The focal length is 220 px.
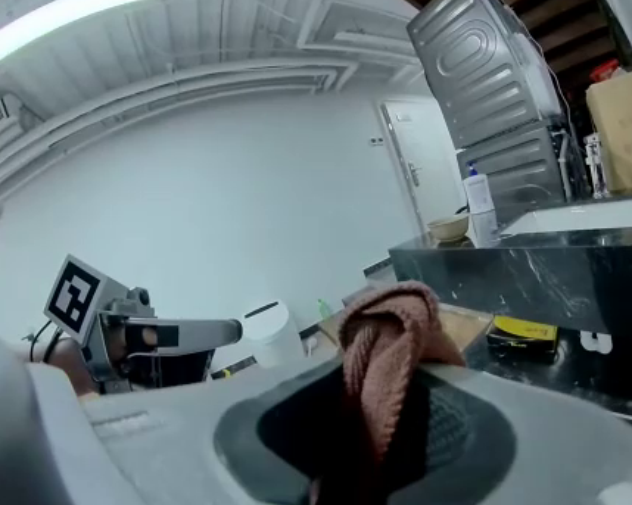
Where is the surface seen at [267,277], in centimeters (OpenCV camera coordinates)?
(-46.8, 23.9, 216.2)

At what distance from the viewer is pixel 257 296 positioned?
2.130 meters

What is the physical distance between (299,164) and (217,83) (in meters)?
1.125

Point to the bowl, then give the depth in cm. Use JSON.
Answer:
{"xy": [448, 228], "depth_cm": 46.0}

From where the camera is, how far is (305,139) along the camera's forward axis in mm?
2278

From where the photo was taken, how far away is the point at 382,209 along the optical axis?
8.404 feet

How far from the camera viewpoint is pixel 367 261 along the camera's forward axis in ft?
8.174

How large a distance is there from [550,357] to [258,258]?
2158 millimetres

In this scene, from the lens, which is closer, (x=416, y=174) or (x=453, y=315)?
(x=453, y=315)

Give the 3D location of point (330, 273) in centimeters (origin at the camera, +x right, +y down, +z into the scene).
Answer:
(15.2, 21.8, 235.4)

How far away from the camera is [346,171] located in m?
2.421

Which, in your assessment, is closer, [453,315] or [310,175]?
[453,315]

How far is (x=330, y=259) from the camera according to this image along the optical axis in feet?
7.732

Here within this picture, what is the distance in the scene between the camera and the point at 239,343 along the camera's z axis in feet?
6.685

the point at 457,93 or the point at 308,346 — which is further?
the point at 308,346

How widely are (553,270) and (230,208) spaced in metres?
2.232

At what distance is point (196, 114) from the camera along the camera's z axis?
196.0cm

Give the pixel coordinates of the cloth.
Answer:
(382, 343)

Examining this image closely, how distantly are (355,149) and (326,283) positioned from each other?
5.219ft
